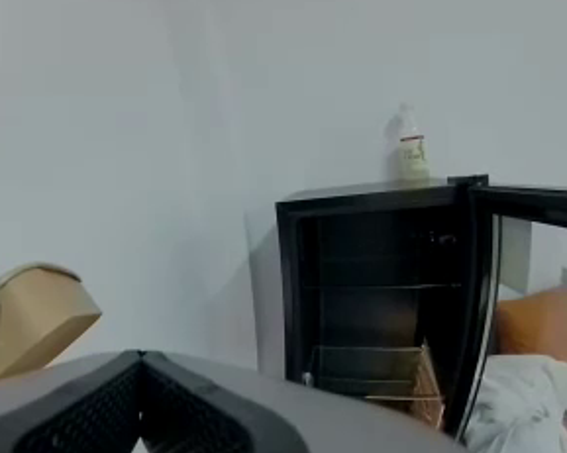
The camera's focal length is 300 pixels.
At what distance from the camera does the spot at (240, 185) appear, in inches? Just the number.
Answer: 37.8
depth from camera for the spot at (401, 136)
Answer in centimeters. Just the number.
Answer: 87.8
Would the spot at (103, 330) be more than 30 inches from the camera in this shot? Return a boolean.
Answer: False
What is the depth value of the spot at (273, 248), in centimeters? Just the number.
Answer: 100.3
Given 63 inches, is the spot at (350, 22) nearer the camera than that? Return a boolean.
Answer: True
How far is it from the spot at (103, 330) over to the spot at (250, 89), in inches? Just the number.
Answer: 32.6
